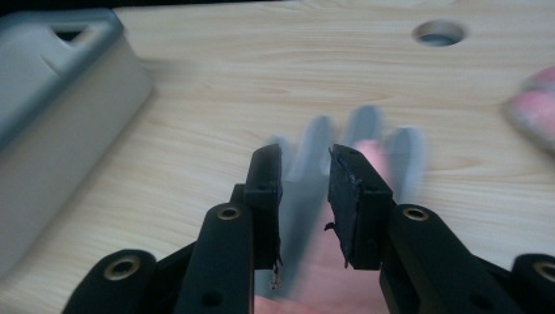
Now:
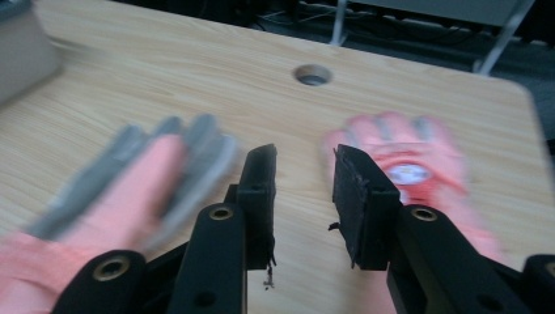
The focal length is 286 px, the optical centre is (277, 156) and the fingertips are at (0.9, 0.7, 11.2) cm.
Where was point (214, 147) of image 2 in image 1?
[395, 144]
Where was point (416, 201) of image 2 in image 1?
out of view
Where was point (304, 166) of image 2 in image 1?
[500, 146]
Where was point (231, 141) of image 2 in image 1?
[415, 133]
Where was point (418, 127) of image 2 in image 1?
out of view
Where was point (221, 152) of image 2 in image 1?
[412, 148]
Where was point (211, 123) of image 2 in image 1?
[376, 116]
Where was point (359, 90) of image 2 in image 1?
[512, 38]
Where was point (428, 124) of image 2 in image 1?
out of view
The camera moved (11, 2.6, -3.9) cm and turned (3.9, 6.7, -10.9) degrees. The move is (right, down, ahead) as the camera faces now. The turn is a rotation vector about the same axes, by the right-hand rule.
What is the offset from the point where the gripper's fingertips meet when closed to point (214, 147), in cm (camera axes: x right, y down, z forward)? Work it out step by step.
In image 1: (395, 144)
Lens distortion: small
Corrected for the turn = (395, 144) rotated by (-3.9, -6.7, 10.9) degrees = (356, 182)
Shift in x = 356 - 214 = 142 px
Pixels from centre = 356 - 277 = 79 px
Depth = (focal length * move right - pixels from centre * move ahead) / shift = (286 * 11 - 79 * (-3.9)) / 142 = (3146 - (-308.1)) / 142 = 3454.1 / 142 = 24.3 cm
Right of the camera = (x - centre x) * depth / focal length = (214 - 277) * 24.3 / 286 = -5.4 cm
Down from the camera = (y - centre y) * depth / focal length = (147 - 156) * 24.3 / 286 = -0.8 cm
Offset = (right, down, depth) - fingertips = (-5.4, -0.8, 24.3) - (0.9, 0.7, 11.2) = (-6.3, -1.5, 13.1) cm
Would the fingertips close on that exact spot? no
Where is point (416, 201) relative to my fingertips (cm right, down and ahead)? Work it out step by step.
In image 1: out of view, so can't triangulate
Estimated depth ≈ 18.6 cm
Right of the camera ≈ 9.2 cm
Down from the camera ≈ 3.0 cm
Offset = (right, down, depth) - fingertips = (9.2, 3.0, 18.6) - (0.9, 0.7, 11.2) = (8.3, 2.3, 7.4) cm
Would the fingertips close on that exact spot? no
